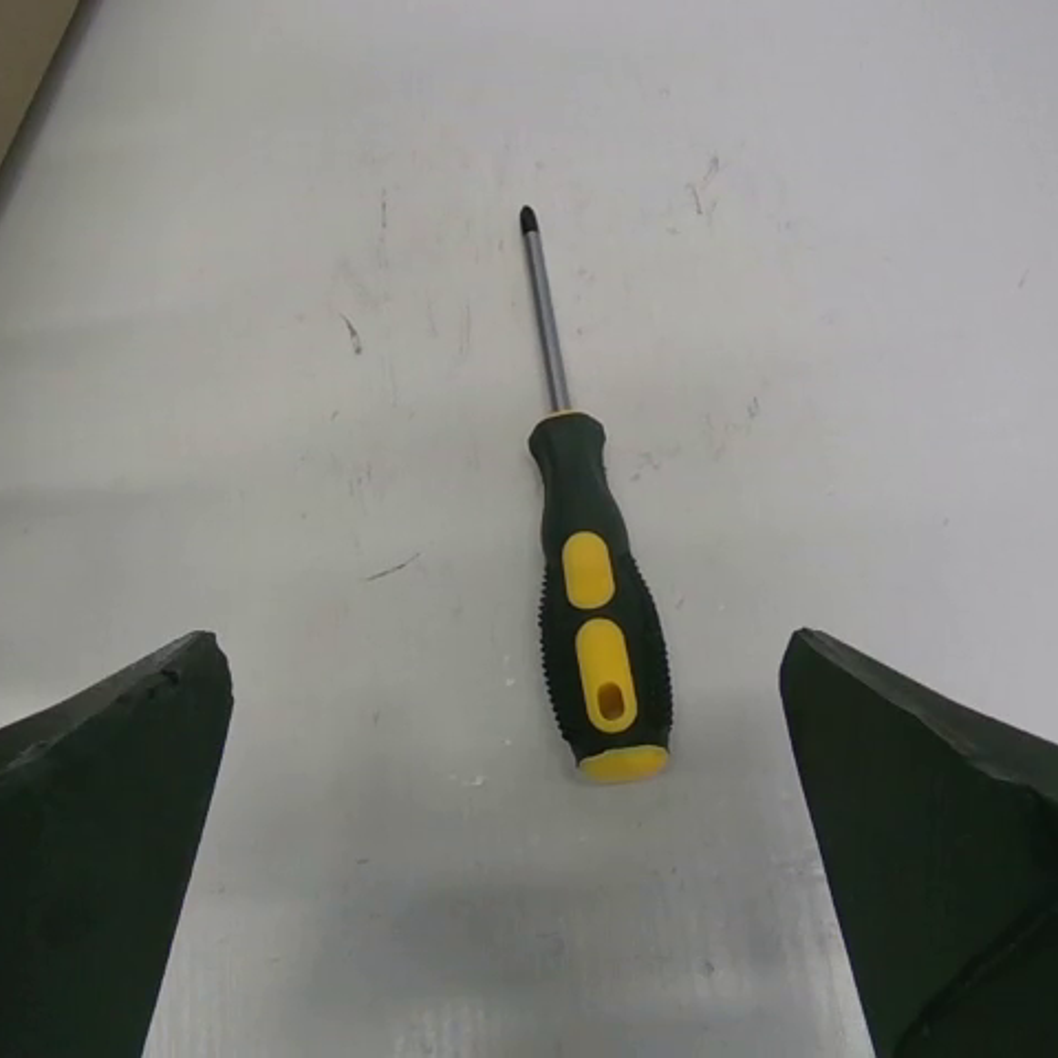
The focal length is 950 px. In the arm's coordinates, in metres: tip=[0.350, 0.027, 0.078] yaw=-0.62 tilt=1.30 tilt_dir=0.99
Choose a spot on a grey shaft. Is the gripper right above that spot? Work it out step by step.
Grey shaft: at (532, 236)
Going straight down, the gripper lands at: (545, 736)
Error right in the image ≈ -0.002 m
Error up in the image ≈ 0.135 m
Image right, in the arm's axes = (cos(yaw), sin(yaw)) = (cos(-0.62), sin(-0.62)) = (0.814, -0.581)
Image up, in the arm's axes = (-sin(yaw), cos(yaw)) = (0.581, 0.814)
Move = error right × image right + error up × image up = -0.002 × (0.814, -0.581) + 0.135 × (0.581, 0.814) = (0.077, 0.111) m
New position = tip + move = (0.350, 0.027) + (0.077, 0.111) = (0.427, 0.138) m
Length of the move = √(0.077² + 0.111²) = 0.135 m
Lined up (within 0.02 m)? 0.135 ≥ 0.02, so no
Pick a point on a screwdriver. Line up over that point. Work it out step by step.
Screwdriver: at (602, 640)
Going straight down, the gripper lands at: (545, 736)
Error right in the image ≈ 0.015 m
Error up in the image ≈ 0.014 m
Image right, in the arm's axes = (cos(yaw), sin(yaw)) = (cos(-0.62), sin(-0.62)) = (0.814, -0.581)
Image up, in the arm's axes = (-sin(yaw), cos(yaw)) = (0.581, 0.814)
Move = error right × image right + error up × image up = 0.015 × (0.814, -0.581) + 0.014 × (0.581, 0.814) = (0.020, 0.003) m
New position = tip + move = (0.350, 0.027) + (0.020, 0.003) = (0.370, 0.030) m
Length of the move = √(0.020² + 0.003²) = 0.02022 m
Lined up before the move (within 0.02 m)? 0.02022 ≥ 0.02, so no
